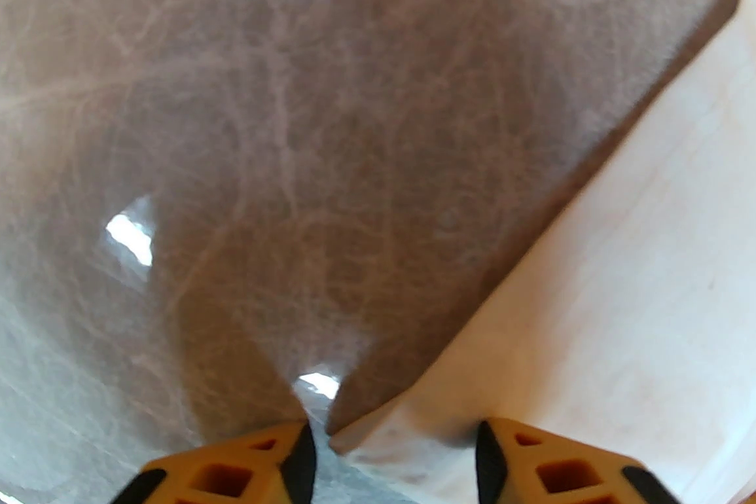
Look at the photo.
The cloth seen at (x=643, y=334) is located 0.079 m from the end effector's fingertips.
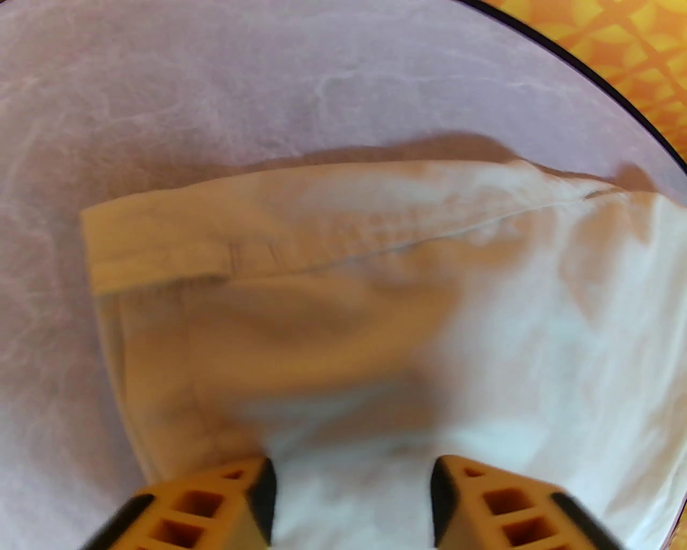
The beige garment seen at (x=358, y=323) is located 0.038 m from the end effector's fingertips.
